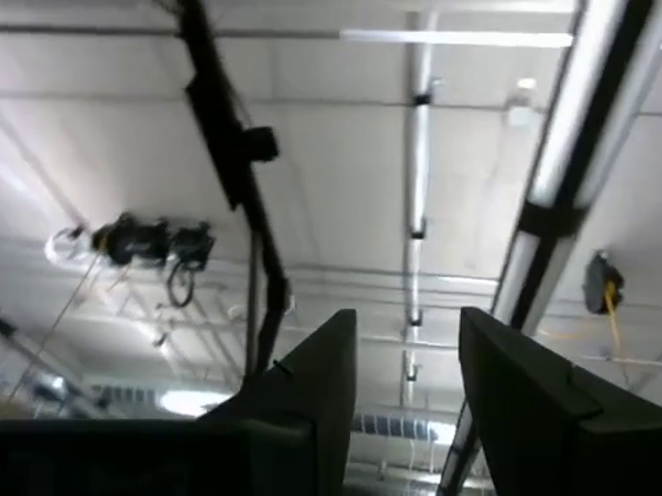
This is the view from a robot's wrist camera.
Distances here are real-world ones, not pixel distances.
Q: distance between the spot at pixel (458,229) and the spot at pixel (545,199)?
1.39 m
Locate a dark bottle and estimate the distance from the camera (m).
dark bottle not visible
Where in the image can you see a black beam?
(231,152)
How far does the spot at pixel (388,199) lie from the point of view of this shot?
2.81 m
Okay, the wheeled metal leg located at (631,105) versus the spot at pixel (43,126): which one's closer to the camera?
not in view
